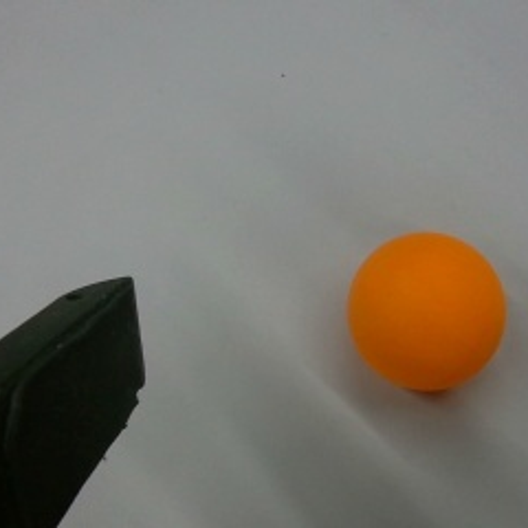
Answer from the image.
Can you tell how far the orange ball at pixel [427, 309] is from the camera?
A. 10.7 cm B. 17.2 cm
A
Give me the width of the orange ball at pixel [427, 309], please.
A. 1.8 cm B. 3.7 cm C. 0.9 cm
B
